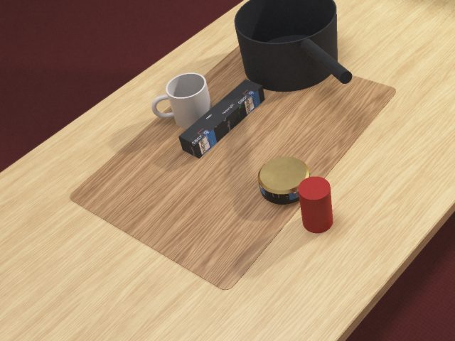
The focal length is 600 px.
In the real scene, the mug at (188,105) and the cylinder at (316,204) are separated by 352 millimetres, point to point.
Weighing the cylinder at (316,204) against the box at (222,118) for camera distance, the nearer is the cylinder.
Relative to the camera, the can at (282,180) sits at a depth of 972 millimetres.
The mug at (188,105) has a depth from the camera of 1113 millimetres.
